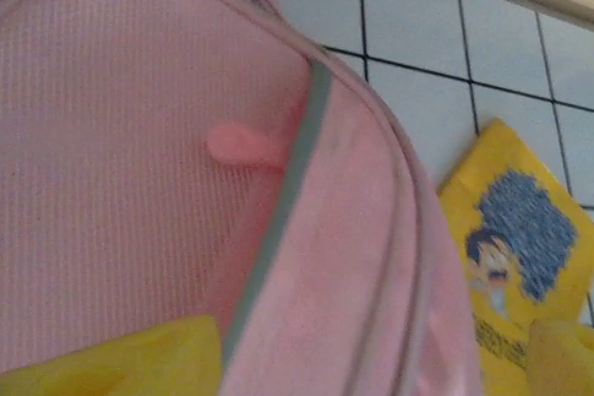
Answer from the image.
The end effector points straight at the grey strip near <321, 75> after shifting 1.8 cm left and 2.4 cm up.
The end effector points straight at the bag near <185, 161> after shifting 5.9 cm left and 0.5 cm up.
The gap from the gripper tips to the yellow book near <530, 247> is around 29.5 cm.
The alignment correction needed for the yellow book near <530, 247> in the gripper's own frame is 12.0 cm right and 14.3 cm down.
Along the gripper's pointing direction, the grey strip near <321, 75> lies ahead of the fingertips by 10.0 cm.
